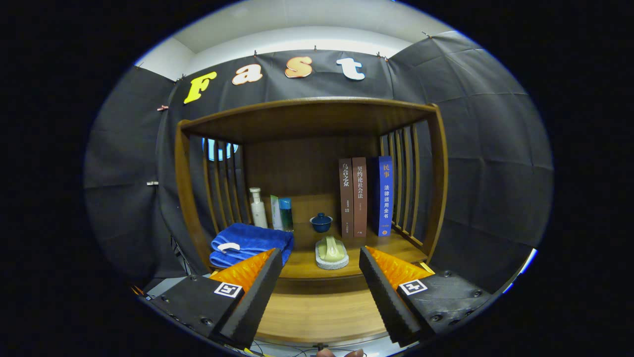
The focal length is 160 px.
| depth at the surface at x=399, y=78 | 908 mm |
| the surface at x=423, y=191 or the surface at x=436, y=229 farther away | the surface at x=423, y=191 |
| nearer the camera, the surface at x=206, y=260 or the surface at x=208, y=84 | the surface at x=206, y=260 |
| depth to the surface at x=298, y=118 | 320 mm |
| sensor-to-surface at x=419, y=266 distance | 284 mm |
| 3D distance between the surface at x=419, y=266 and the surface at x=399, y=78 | 1415 mm |
